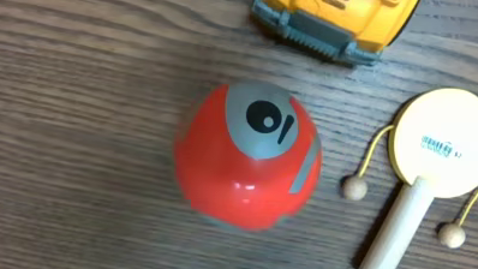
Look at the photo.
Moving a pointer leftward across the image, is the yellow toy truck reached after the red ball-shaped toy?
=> no
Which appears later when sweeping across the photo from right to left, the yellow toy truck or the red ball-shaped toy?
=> the red ball-shaped toy
